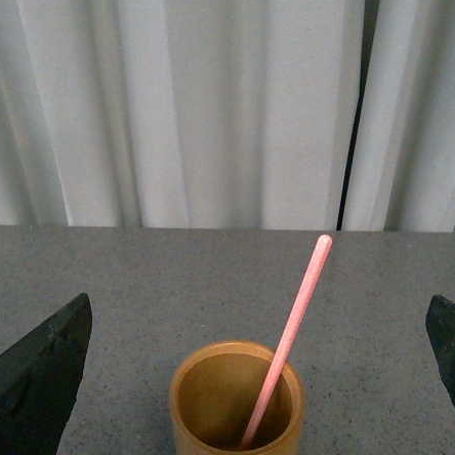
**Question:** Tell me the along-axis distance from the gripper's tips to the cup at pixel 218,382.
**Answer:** approx. 11.7 centimetres

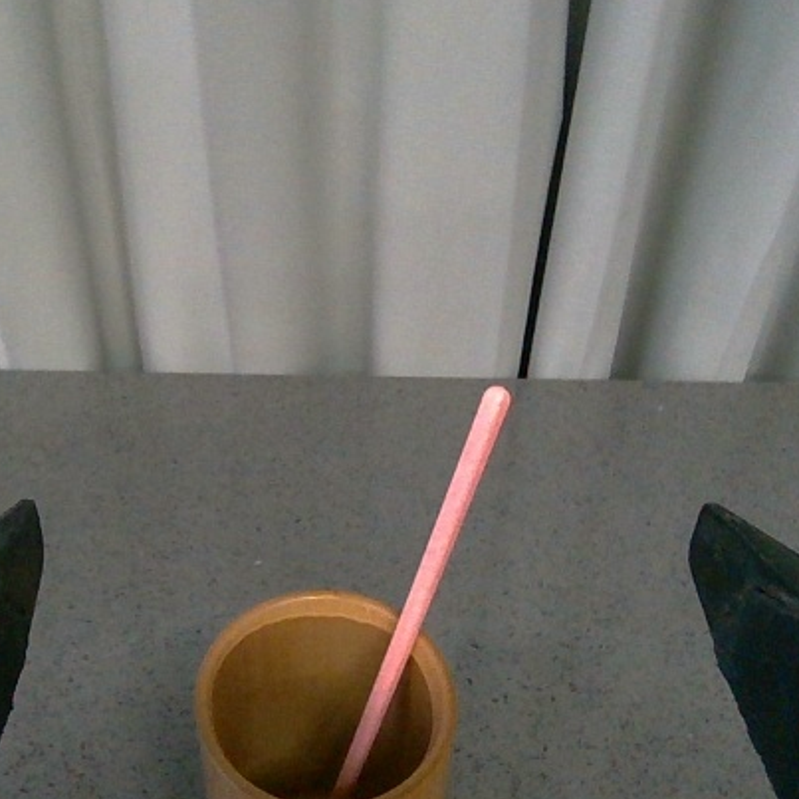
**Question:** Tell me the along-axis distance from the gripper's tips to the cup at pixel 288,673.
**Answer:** approx. 11.7 centimetres

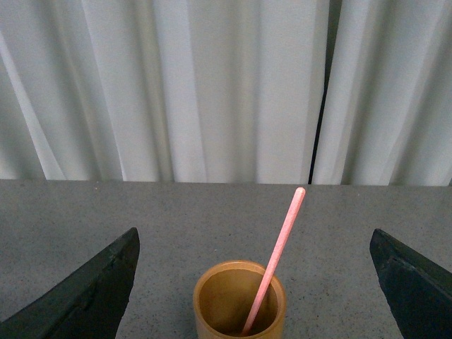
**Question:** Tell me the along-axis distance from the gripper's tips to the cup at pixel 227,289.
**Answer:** approx. 11.7 centimetres

